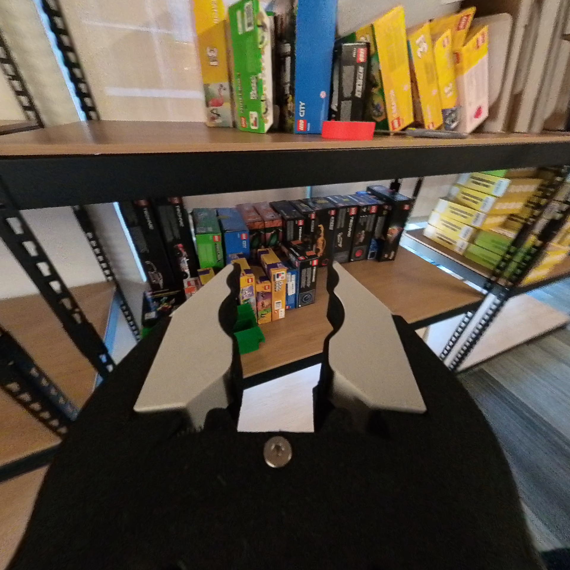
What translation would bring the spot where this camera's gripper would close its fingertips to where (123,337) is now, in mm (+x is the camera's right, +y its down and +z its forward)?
(-550, 193, 664)

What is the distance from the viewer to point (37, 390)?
403 mm

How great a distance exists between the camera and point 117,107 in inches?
27.17

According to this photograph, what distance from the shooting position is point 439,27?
1.643 feet

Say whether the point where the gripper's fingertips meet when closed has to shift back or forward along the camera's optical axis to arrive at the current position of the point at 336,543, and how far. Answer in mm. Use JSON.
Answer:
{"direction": "back", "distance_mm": 114}

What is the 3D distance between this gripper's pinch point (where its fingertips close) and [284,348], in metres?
0.576

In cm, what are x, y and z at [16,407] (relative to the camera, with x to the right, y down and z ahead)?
(-60.6, 27.5, 53.9)

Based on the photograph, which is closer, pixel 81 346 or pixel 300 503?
pixel 300 503

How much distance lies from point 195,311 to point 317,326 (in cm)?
69.9

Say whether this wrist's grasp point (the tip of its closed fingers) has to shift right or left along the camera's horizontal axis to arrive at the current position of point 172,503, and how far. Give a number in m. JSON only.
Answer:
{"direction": "left", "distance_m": 0.020}

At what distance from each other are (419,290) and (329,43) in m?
0.812

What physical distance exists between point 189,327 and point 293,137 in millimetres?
432

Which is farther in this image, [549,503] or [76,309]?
[549,503]

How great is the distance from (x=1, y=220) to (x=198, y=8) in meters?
0.544

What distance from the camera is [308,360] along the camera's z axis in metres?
0.691

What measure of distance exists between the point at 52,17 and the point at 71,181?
2.136 ft

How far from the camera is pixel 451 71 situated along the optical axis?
0.507 m

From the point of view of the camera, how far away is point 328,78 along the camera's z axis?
0.467 m

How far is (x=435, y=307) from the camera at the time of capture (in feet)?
2.799

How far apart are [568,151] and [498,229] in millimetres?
562

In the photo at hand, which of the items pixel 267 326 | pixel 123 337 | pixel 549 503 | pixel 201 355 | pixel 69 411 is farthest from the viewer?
pixel 549 503

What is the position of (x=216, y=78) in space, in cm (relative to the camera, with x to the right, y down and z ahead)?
(-15.7, -47.3, 54.7)

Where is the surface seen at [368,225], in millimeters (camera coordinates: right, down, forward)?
(352, -250, 1006)

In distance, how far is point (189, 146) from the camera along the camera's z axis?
30.8 centimetres

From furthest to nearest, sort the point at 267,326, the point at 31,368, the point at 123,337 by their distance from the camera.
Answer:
the point at 123,337
the point at 267,326
the point at 31,368

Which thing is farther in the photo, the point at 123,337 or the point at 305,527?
the point at 123,337

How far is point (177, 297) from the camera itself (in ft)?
2.264
